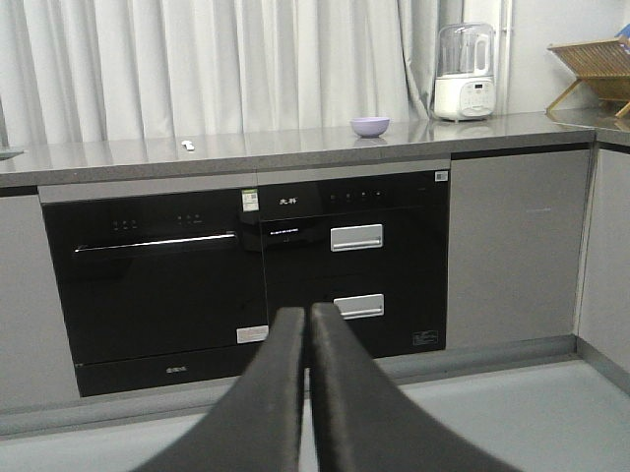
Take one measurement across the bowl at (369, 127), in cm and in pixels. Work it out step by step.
Real size ~ 11.1 cm
Edges: (352, 127), (387, 127)
Size in the image = 387 - 352 = 35 px
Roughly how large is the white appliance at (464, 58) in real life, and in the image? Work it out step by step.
Real size ~ 35.9 cm
Edges: (464, 24), (464, 119)
Size in the image = 119 - 24 = 95 px
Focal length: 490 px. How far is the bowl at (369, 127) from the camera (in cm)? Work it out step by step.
Depth = focal length * real size / size in the image = 490 * 11.1 / 35 = 155.4 cm
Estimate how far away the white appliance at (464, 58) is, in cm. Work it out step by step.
Depth = focal length * real size / size in the image = 490 * 35.9 / 95 = 185.2 cm
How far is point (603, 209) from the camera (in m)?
1.520
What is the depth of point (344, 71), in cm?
198.7
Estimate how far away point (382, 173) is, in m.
1.461
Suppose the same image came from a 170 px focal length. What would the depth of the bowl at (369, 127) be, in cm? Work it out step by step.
Depth = focal length * real size / size in the image = 170 * 11.1 / 35 = 53.9 cm
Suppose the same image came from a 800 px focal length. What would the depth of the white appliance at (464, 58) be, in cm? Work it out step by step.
Depth = focal length * real size / size in the image = 800 * 35.9 / 95 = 302.3 cm
